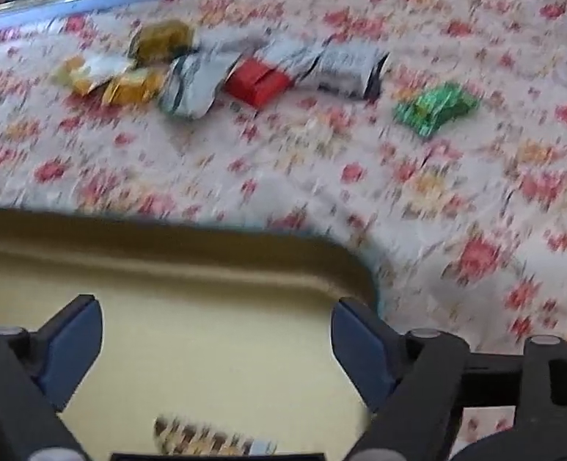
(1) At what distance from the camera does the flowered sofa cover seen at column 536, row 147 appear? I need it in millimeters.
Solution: 327 millimeters
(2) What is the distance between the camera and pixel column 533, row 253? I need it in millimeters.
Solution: 276 millimeters
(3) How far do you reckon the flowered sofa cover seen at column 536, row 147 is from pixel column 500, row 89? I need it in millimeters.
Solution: 64 millimeters
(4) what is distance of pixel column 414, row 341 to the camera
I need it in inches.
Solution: 3.7 inches
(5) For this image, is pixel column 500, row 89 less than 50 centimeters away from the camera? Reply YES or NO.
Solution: YES
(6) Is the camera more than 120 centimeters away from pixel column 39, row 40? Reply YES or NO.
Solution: NO
